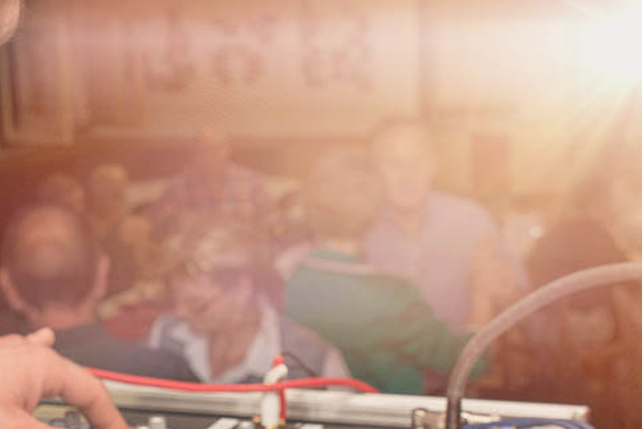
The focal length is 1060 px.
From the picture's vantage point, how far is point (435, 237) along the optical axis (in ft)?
7.40

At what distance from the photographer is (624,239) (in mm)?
2109

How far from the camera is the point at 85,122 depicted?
8.16 ft

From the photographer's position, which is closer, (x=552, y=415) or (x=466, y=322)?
(x=552, y=415)

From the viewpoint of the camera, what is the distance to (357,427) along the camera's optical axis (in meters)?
1.23

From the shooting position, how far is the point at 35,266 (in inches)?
98.7

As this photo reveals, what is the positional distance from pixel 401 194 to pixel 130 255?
66cm

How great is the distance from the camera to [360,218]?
231 centimetres

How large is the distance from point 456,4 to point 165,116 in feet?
2.26

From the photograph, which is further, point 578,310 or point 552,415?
point 578,310

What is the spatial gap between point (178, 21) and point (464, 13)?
2.13 ft

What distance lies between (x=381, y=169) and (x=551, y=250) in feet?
1.29

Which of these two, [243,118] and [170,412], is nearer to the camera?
[170,412]

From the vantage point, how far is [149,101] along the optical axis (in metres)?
2.43

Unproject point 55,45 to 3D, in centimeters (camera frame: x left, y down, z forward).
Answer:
(63, -40, 250)

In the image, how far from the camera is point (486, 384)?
2192 millimetres

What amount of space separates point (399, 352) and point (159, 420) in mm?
1168

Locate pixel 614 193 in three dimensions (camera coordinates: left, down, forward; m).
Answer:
(-0.57, -0.04, 2.12)

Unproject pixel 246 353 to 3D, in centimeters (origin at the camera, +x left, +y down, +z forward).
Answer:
(17, 31, 236)

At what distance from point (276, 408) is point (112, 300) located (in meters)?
1.36

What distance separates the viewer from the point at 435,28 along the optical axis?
218cm
